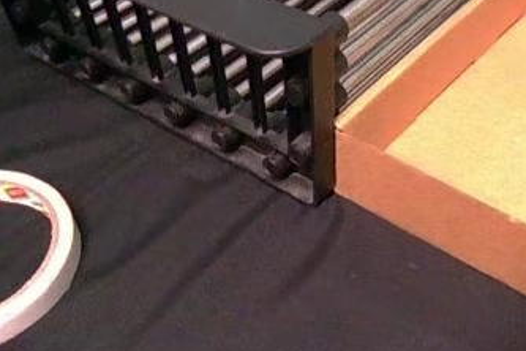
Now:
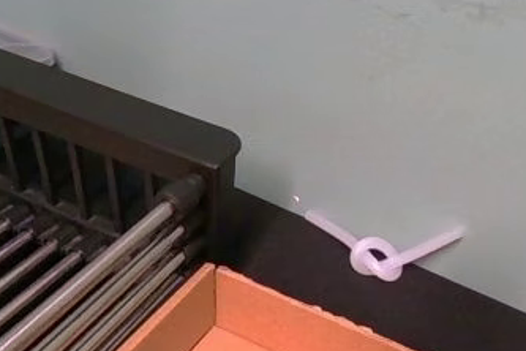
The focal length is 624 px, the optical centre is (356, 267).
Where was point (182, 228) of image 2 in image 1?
out of view
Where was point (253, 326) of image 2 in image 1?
out of view
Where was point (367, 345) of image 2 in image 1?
out of view
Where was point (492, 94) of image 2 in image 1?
out of view
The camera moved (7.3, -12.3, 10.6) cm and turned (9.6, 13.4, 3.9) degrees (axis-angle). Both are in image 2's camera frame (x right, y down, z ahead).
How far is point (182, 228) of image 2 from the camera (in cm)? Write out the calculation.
In image 1: out of view, so can't triangulate
Depth ≈ 27.9 cm
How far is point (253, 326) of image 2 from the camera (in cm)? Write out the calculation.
In image 1: out of view, so can't triangulate
Depth ≈ 30.5 cm
